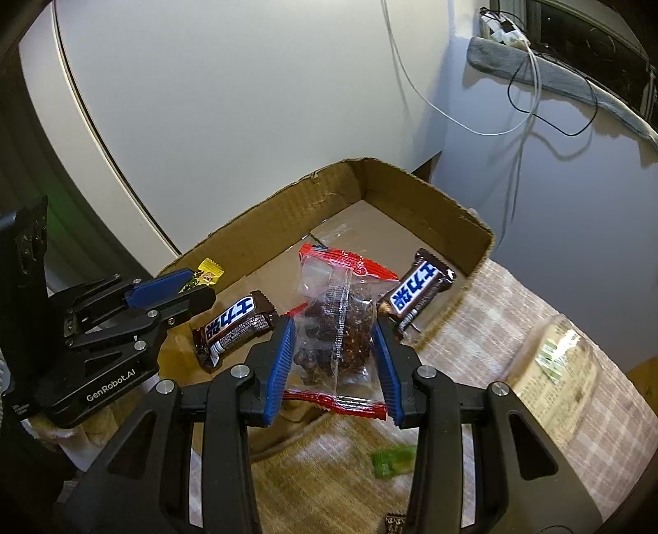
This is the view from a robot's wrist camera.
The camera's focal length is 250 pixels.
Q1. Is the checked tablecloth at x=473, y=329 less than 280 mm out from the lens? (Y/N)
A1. Y

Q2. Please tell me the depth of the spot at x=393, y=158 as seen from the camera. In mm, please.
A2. approximately 459 mm

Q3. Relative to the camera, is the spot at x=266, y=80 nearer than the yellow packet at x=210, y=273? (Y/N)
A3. N

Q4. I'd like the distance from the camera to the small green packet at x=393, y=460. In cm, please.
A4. approximately 13.3 cm

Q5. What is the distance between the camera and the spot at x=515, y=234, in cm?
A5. approximately 54.6 cm

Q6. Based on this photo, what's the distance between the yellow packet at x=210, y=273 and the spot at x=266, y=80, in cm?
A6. approximately 20.7 cm

